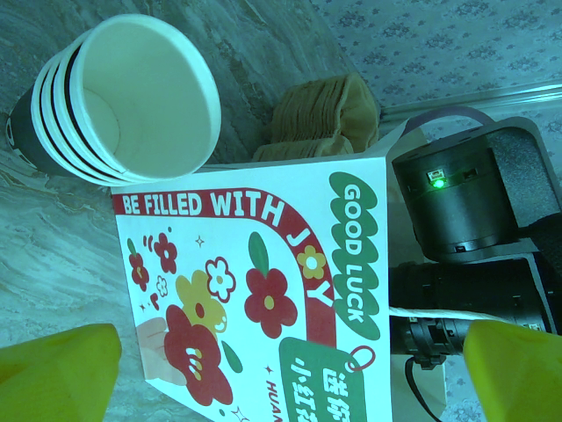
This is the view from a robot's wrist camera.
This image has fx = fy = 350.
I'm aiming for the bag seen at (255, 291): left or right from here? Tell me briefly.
Confirmed: left.

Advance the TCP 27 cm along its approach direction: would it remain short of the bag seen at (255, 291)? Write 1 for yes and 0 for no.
0

